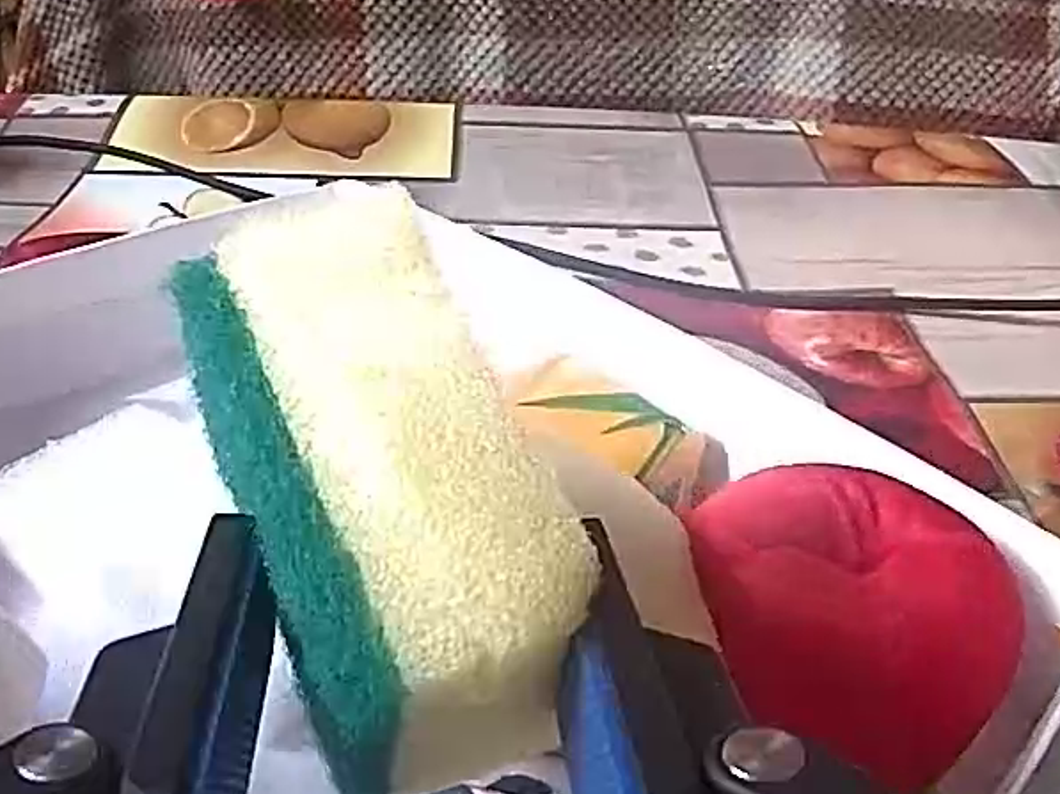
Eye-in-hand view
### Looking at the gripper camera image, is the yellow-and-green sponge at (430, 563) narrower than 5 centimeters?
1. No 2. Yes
2

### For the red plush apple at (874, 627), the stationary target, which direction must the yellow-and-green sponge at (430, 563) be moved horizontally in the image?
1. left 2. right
2

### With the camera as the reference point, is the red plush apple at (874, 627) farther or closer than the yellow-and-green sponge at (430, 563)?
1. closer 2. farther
2

